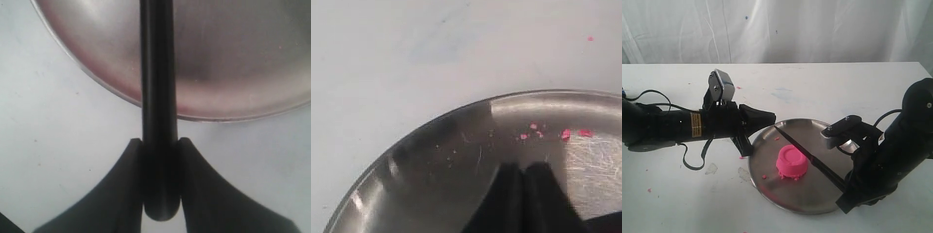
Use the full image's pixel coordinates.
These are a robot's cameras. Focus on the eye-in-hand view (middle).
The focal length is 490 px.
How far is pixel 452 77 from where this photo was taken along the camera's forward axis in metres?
0.38

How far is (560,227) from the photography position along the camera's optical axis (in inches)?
3.41

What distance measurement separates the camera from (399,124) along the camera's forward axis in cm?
34.1

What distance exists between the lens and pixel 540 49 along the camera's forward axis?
41.1 centimetres

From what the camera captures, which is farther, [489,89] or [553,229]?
[489,89]

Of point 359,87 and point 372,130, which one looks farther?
point 359,87

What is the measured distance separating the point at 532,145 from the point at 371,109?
0.12m

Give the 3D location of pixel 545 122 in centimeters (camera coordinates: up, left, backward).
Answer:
(-0.4, -5.3, -33.0)

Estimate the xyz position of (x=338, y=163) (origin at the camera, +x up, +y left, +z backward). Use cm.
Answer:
(-2.8, 7.7, -31.5)

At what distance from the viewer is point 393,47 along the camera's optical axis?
0.42 m

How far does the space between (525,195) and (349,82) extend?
0.988 ft

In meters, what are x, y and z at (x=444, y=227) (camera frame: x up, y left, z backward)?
(-0.059, 0.011, -0.275)

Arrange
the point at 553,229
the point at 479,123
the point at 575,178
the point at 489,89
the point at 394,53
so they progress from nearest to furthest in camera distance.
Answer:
the point at 553,229 → the point at 575,178 → the point at 479,123 → the point at 489,89 → the point at 394,53

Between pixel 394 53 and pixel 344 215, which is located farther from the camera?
pixel 394 53

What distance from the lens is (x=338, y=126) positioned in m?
0.34

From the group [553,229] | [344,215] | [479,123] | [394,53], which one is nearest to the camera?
[553,229]

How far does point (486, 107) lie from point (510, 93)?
2.1cm

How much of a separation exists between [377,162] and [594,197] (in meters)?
0.13

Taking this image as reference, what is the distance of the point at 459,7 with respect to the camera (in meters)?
0.47

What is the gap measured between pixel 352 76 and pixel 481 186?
0.15 metres

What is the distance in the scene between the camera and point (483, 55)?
40.6 centimetres

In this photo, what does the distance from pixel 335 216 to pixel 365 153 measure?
0.06m

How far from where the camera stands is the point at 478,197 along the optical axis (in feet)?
0.95
